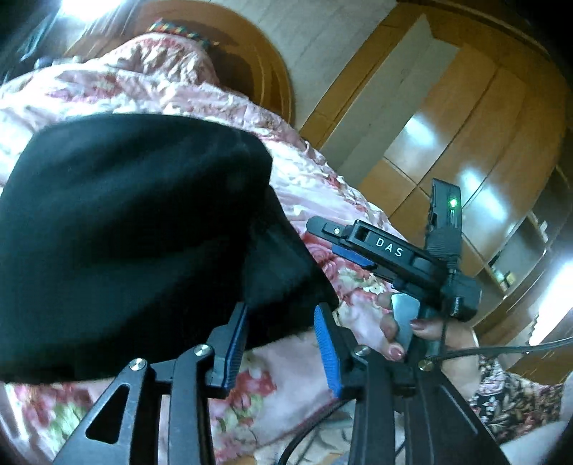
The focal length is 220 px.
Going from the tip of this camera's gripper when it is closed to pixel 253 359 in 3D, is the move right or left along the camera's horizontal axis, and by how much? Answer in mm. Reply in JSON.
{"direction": "left", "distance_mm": 24}

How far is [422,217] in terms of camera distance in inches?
48.98

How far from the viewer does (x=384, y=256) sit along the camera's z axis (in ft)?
0.485

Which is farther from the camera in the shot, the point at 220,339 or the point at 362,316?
the point at 362,316

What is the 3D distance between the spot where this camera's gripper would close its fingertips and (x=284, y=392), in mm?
91

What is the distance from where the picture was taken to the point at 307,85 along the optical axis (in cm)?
169.9

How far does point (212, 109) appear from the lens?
22.27 inches

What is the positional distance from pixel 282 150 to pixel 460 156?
4.220 ft

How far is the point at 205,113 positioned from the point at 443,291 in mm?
705

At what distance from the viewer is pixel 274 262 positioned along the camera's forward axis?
207 mm

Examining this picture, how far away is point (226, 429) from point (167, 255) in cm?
13.8

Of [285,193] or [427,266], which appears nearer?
[427,266]

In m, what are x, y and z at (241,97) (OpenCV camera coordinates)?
(-0.304, -1.162, 1.362)

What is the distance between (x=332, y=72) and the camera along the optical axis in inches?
64.71

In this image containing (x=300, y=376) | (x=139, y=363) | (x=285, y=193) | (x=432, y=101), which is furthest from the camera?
(x=432, y=101)

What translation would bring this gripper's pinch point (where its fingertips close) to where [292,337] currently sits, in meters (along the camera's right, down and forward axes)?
(0.010, 0.050, 0.073)

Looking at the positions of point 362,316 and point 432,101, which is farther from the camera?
point 432,101

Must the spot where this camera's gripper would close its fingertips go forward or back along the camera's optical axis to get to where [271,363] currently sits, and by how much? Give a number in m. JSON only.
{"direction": "forward", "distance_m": 0.043}

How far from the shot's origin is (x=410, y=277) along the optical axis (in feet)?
0.474

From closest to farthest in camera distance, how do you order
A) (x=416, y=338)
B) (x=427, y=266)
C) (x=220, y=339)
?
(x=220, y=339)
(x=427, y=266)
(x=416, y=338)

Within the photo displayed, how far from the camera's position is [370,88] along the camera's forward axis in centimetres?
115.2

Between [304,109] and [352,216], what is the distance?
2.003 meters

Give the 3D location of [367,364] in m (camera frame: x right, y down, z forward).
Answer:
(0.031, 0.042, 0.068)

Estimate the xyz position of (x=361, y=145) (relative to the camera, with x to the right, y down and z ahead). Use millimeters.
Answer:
(645, -851, 1572)

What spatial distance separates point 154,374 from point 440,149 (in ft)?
5.385

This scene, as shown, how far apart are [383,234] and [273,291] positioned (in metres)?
0.101

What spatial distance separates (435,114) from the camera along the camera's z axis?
1023mm
